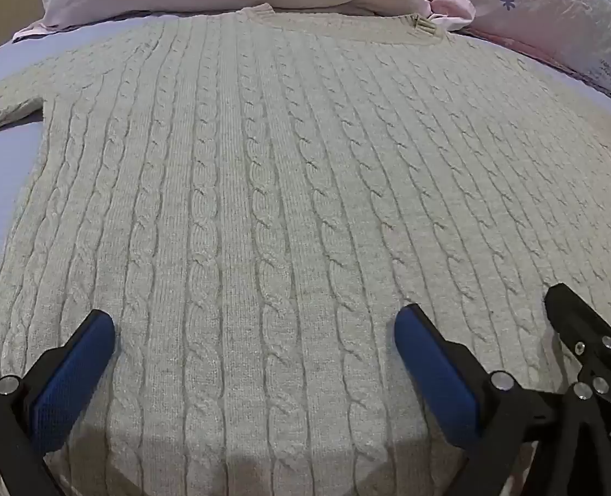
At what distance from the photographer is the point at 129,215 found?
13.4cm

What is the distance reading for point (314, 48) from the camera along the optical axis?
25.7 centimetres

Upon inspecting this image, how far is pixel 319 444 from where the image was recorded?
0.09 metres

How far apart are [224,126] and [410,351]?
0.488ft

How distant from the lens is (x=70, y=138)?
0.16 metres

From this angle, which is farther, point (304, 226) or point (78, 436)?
point (304, 226)

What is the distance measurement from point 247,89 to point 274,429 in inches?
7.71

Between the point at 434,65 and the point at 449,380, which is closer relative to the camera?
the point at 449,380

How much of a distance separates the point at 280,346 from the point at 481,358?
0.08 metres

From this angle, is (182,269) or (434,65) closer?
(182,269)

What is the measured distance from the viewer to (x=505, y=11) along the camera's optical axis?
1.099 feet

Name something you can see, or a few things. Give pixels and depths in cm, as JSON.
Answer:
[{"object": "sweater", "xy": [256, 189], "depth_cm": 15.1}]

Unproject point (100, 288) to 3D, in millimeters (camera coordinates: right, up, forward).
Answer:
(-78, -17, 113)

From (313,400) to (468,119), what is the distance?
0.21 metres

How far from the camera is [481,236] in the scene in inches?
5.86

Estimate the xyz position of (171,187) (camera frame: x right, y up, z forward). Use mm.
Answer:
(-62, 28, 146)

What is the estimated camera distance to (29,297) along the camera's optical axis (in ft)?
0.34

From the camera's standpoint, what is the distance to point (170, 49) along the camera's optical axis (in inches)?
9.50
